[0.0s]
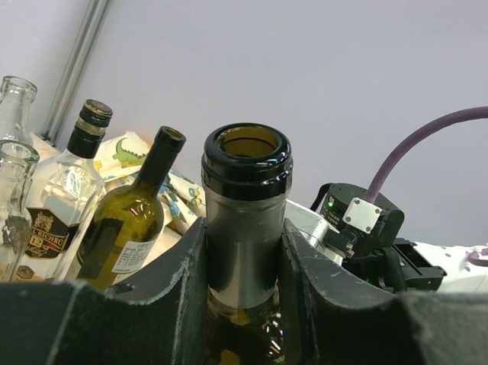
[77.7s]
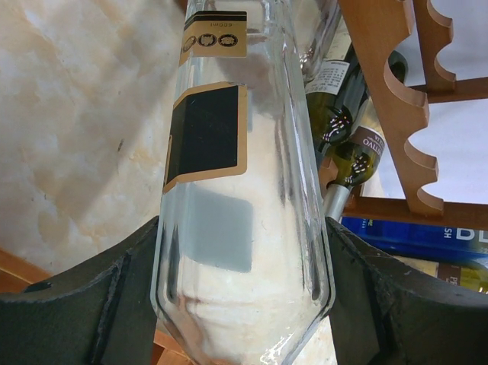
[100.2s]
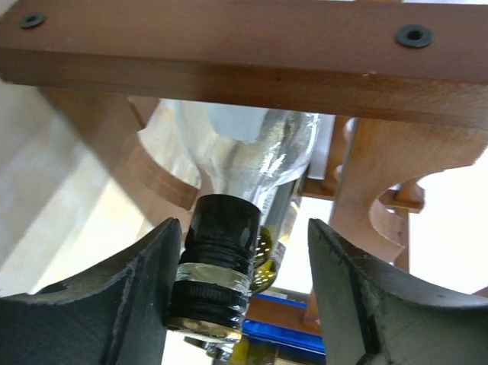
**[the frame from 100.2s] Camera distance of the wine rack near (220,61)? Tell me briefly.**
It's 3.3 inches away.

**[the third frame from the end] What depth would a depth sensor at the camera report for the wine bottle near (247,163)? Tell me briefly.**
I'd estimate 3.6 inches.

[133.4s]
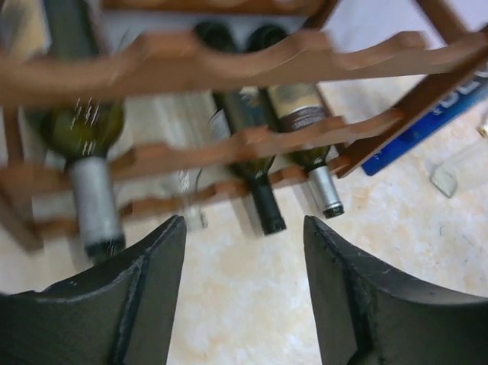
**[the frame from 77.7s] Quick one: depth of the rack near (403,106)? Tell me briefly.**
Close to 10.4 inches.

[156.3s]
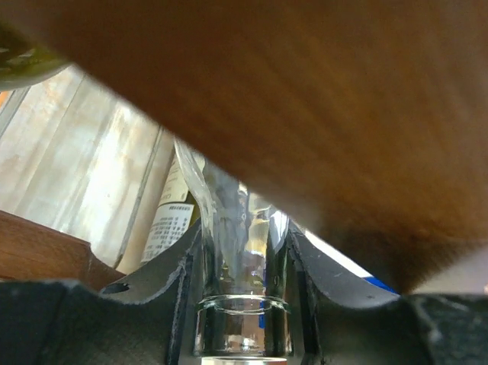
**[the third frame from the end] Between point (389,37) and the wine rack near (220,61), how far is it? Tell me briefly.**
Around 1.7 inches.

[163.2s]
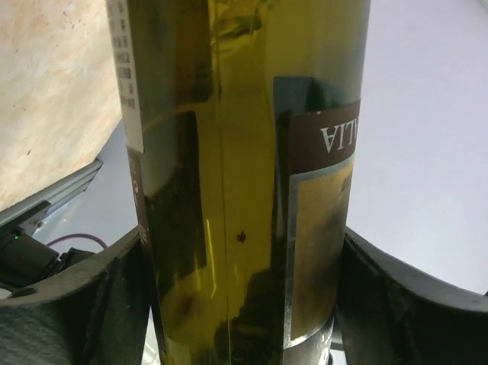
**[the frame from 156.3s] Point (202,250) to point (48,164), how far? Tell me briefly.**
My estimate is 7.1 inches.

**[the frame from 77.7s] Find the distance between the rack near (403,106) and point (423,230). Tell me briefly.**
They're about 11.0 inches apart.

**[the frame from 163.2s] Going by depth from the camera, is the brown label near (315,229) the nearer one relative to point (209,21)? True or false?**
false

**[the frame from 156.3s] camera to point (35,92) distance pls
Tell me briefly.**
Point (35,92) sits about 9.2 inches away.

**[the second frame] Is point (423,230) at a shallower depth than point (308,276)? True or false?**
false

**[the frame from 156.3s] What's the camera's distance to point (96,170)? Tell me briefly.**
I'd say 10.3 inches.

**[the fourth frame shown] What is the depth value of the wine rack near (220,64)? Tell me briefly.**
The depth is 7.5 inches.

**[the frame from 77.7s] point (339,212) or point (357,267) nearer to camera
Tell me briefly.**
Point (357,267) is the nearer one.

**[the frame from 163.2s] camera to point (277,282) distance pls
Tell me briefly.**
3.5 inches or so.

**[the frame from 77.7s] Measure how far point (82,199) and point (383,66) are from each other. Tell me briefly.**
approx 8.7 inches

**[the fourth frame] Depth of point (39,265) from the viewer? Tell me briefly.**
About 13.1 inches.

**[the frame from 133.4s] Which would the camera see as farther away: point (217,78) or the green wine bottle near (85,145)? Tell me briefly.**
I'd go with the green wine bottle near (85,145).

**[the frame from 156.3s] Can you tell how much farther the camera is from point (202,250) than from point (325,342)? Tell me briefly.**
The gap is 1.7 inches.

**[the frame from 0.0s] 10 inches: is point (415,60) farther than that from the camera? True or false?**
true

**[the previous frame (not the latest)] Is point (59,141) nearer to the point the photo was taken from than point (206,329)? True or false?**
false

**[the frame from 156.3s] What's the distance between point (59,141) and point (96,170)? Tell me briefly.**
Roughly 1.4 inches.

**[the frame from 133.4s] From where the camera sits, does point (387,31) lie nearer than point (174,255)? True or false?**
false

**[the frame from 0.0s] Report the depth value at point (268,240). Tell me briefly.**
I'd estimate 4.4 inches.

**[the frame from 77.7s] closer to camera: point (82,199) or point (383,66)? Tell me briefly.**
Point (82,199) is in front.

